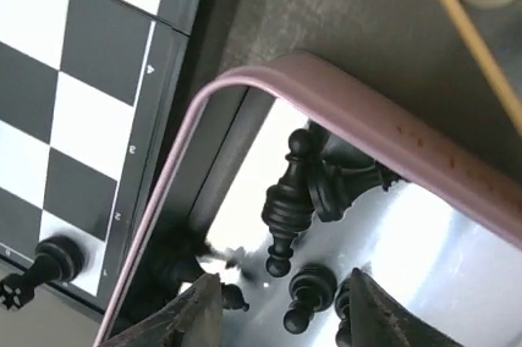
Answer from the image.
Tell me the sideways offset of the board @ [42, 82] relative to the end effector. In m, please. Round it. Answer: left: 0.10
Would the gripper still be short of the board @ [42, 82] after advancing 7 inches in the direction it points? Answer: no
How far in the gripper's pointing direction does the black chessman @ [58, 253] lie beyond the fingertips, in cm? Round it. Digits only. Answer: 5
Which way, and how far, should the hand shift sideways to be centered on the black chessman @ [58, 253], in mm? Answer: left: 111
